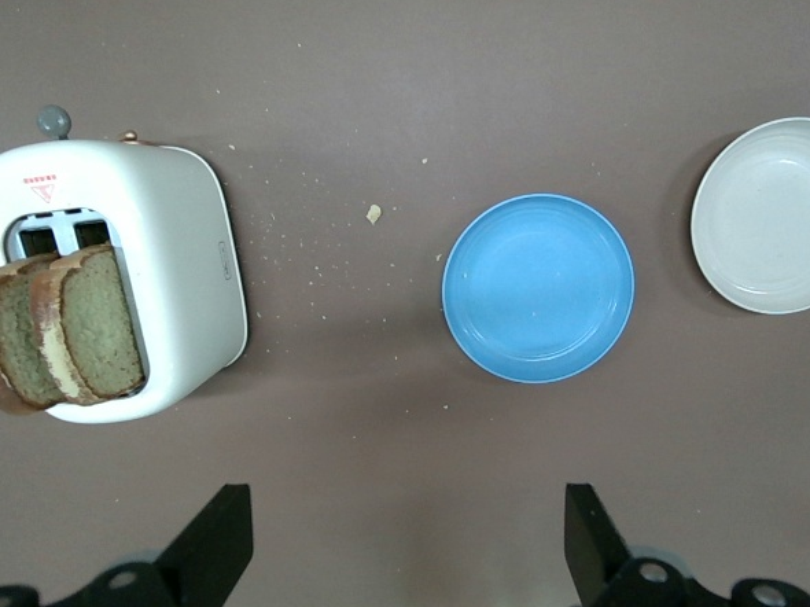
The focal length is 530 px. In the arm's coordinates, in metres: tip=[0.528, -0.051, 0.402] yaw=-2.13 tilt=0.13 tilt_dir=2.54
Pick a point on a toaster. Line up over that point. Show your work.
Toaster: at (129, 192)
Spot straight below the gripper: (435, 267)
Error right in the picture ≈ -0.224 m
Error up in the picture ≈ 0.087 m
Picture right, in the arm's axes = (cos(yaw), sin(yaw)) = (cos(-2.13), sin(-2.13)) = (-0.531, -0.848)
Picture up, in the arm's axes = (-sin(yaw), cos(yaw)) = (0.848, -0.531)
Move = error right · picture right + error up · picture up = -0.224 · (-0.531, -0.848) + 0.087 · (0.848, -0.531) = (0.193, 0.144) m
New position = tip + move = (0.528, -0.051) + (0.193, 0.144) = (0.721, 0.093) m
Distance to move = √(0.193² + 0.144²) = 0.241 m
Lined up before the move (within 0.02 m)? 0.241 ≥ 0.02, so no
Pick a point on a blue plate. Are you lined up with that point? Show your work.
Blue plate: at (538, 280)
Spot straight below the gripper: (435, 267)
Error right in the picture ≈ 0.108 m
Error up in the picture ≈ -0.015 m
Picture right, in the arm's axes = (cos(yaw), sin(yaw)) = (cos(-2.13), sin(-2.13)) = (-0.531, -0.848)
Picture up, in the arm's axes = (-sin(yaw), cos(yaw)) = (0.848, -0.531)
Move = error right · picture right + error up · picture up = 0.108 · (-0.531, -0.848) + (-0.015) · (0.848, -0.531) = (-0.070, -0.084) m
New position = tip + move = (0.528, -0.051) + (-0.070, -0.084) = (0.458, -0.135) m
Distance to move = √((-0.070)² + (-0.084)²) = 0.109 m
Lined up (within 0.02 m)? 0.109 ≥ 0.02, so no
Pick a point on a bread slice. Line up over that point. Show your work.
Bread slice: at (80, 312)
Spot straight below the gripper: (435, 267)
Error right in the picture ≈ -0.239 m
Error up in the picture ≈ 0.009 m (measured parallel to the ground, though from here the point appears below the landing spot)
Picture right, in the arm's axes = (cos(yaw), sin(yaw)) = (cos(-2.13), sin(-2.13)) = (-0.531, -0.848)
Picture up, in the arm's axes = (-sin(yaw), cos(yaw)) = (0.848, -0.531)
Move = error right · picture right + error up · picture up = -0.239 · (-0.531, -0.848) + 0.009 · (0.848, -0.531) = (0.135, 0.198) m
New position = tip + move = (0.528, -0.051) + (0.135, 0.198) = (0.663, 0.147) m
Distance to move = √(0.135² + 0.198²) = 0.240 m
Lined up before the move (within 0.02 m)? 0.240 ≥ 0.02, so no
